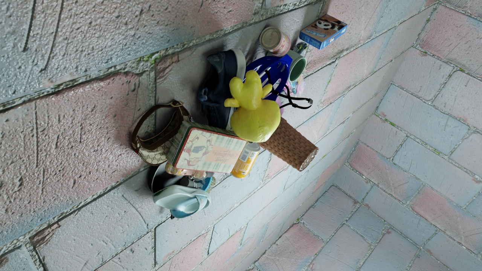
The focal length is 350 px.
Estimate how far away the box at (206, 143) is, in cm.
88.5
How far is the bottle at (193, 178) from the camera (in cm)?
106.9
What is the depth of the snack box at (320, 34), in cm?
115.0
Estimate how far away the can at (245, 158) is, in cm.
129.5
